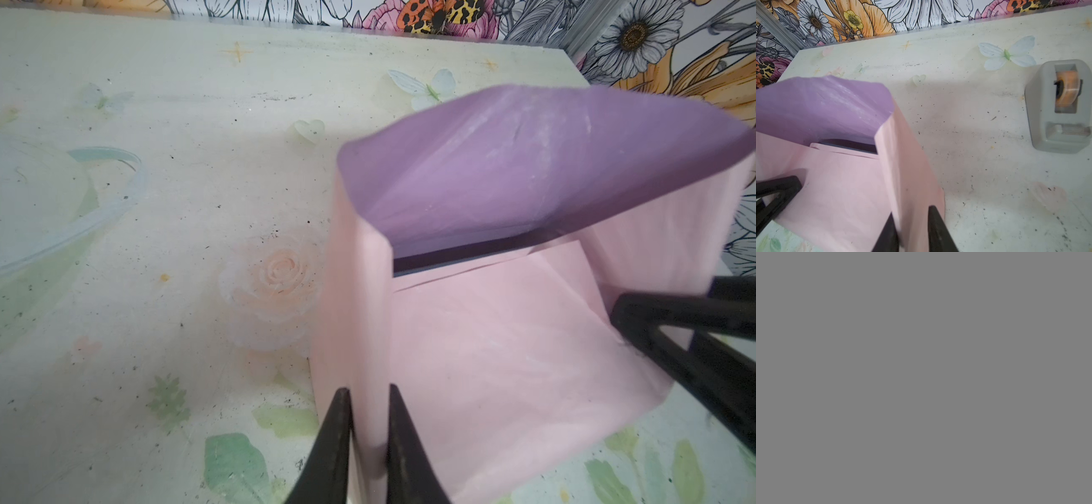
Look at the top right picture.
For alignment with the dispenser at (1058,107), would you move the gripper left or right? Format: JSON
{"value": "right"}

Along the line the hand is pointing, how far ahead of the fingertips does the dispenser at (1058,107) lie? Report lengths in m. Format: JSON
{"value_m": 0.122}

